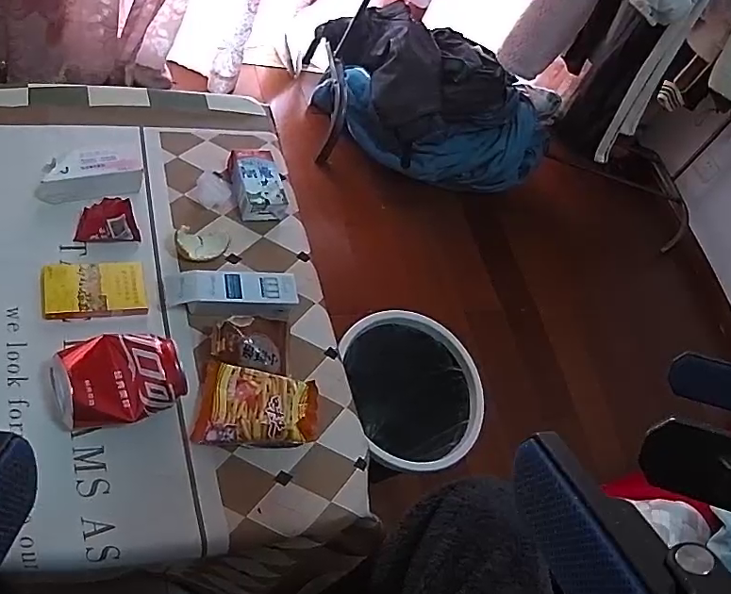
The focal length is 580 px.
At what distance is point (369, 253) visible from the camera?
1321 mm

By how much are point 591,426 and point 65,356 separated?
4.114 ft

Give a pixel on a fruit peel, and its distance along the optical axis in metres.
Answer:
(200,243), 0.602 metres

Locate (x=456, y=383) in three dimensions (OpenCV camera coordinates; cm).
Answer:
(14.7, 13.8, 91.7)

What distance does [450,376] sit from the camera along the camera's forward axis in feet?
3.041

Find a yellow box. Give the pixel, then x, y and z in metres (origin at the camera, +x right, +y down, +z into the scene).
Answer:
(94, 290), at (-0.257, -0.004, 0.512)

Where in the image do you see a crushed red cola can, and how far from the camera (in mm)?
(118, 380), 448 mm

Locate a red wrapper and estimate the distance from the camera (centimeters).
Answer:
(108,224), 53.4 centimeters

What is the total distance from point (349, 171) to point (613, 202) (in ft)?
3.563

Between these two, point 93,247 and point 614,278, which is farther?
point 614,278

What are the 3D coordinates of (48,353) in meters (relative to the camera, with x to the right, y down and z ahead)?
(-0.286, 0.055, 0.471)

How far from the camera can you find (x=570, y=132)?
1.470 metres

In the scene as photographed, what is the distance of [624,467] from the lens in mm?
1328

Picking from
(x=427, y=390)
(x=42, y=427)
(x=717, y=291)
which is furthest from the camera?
(x=717, y=291)

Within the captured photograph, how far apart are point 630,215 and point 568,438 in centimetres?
105.7

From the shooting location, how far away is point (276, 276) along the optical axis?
0.582m

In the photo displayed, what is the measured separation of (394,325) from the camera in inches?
35.34

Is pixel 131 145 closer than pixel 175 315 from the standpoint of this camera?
No

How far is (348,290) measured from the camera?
1.241m

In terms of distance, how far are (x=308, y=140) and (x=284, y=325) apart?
0.958m

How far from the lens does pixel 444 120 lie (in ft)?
4.413

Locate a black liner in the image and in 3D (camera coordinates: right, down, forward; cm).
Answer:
(415, 387), at (8.7, 15.5, 98.2)

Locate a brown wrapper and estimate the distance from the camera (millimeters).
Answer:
(252, 342), 547 millimeters
